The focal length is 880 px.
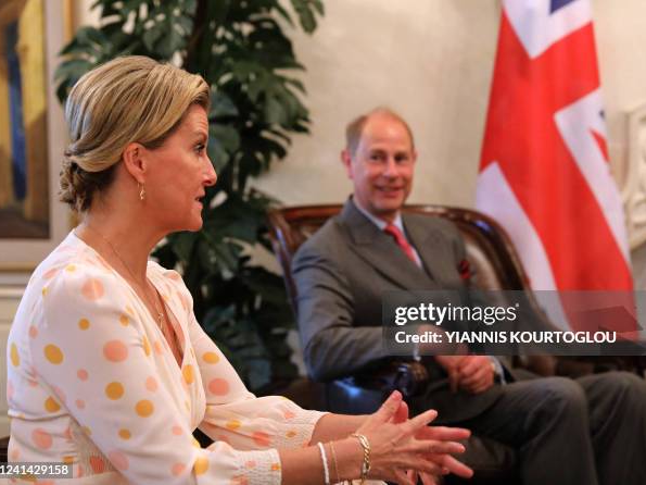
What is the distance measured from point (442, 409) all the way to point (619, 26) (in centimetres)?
206

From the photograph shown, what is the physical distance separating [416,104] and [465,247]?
1.01 m

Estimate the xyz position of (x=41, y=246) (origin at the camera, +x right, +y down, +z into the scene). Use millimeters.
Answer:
(-1332, 18, 4183)

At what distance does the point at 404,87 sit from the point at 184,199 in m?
2.58

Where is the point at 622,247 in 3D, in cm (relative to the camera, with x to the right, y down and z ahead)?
(119, 2, 349)

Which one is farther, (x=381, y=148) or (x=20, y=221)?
(x=20, y=221)

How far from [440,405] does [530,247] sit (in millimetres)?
1075

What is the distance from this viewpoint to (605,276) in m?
3.50

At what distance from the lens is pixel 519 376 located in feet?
9.50

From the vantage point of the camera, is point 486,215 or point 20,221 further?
point 20,221

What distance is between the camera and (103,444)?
1.42 meters

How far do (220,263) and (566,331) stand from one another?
1364 millimetres

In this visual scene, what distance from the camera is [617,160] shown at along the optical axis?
150 inches

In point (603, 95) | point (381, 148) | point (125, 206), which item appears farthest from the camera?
point (603, 95)

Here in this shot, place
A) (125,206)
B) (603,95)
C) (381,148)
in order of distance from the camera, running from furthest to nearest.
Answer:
(603,95), (381,148), (125,206)

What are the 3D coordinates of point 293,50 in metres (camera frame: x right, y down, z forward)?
(-0.13, -0.88, 4.05)

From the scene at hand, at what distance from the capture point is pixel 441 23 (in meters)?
4.00

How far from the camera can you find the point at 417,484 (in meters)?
1.94

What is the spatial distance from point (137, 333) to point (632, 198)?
9.29ft

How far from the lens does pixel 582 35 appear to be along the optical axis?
354 cm

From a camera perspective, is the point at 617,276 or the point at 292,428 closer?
the point at 292,428

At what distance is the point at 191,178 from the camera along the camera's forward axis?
5.35ft

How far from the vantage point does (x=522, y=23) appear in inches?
140
